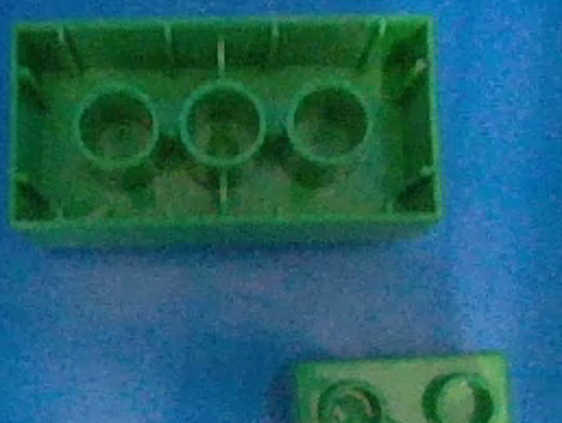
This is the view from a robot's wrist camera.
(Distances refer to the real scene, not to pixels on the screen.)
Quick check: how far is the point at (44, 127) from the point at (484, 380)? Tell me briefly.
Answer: It's about 7.9 cm.
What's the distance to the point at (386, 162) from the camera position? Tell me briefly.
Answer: The depth is 14.5 cm.
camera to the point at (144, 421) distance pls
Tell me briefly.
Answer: Roughly 13.9 cm from the viewpoint.
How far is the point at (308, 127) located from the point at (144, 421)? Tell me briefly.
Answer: About 5.6 cm apart.
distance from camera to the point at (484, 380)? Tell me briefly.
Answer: About 12.5 cm.
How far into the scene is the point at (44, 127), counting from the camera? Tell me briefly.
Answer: It's 13.7 cm away.
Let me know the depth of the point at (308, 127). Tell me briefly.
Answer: Roughly 14.4 cm from the viewpoint.
